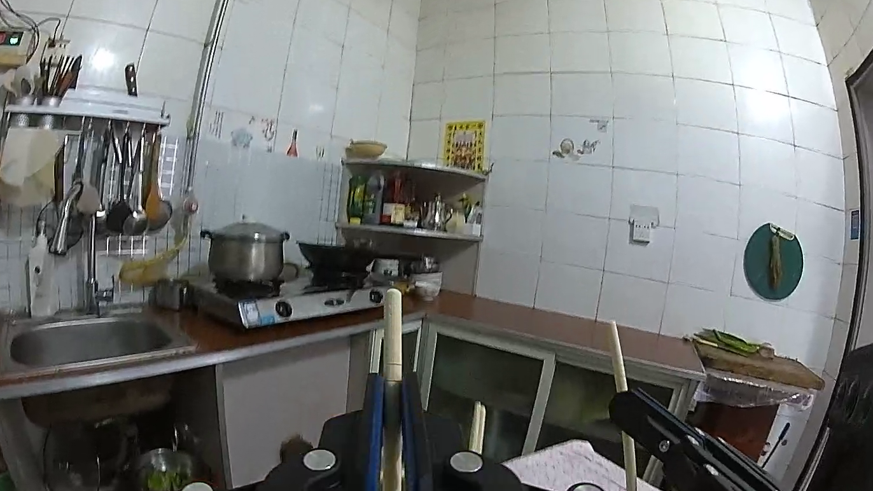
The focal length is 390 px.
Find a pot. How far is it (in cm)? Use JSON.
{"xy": [248, 252], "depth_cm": 110.8}
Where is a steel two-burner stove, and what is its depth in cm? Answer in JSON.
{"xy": [244, 304], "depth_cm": 99.8}
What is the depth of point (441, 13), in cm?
202.3
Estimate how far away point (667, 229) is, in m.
1.441
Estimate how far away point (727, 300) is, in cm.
127.9
